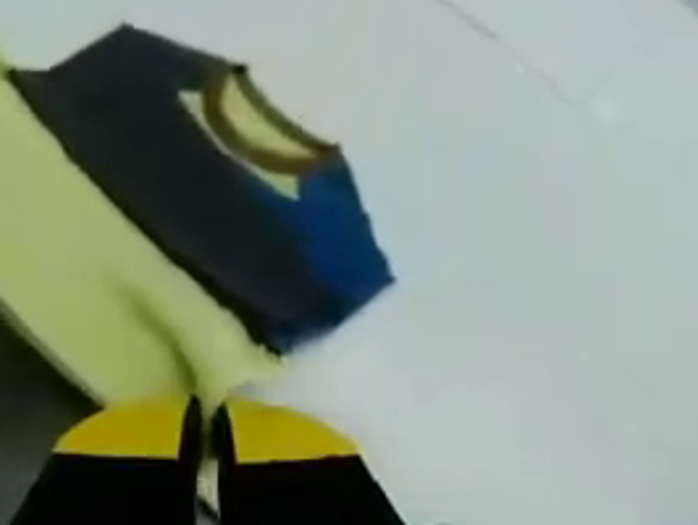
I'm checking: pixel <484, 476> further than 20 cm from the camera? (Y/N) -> Y.
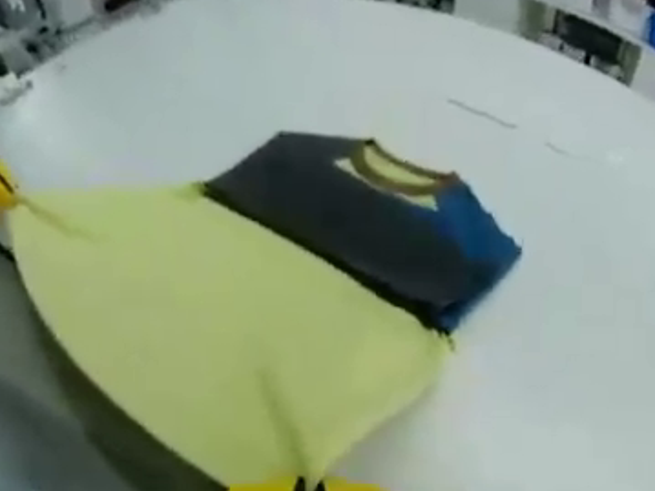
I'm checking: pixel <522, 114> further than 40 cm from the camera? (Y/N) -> Y.
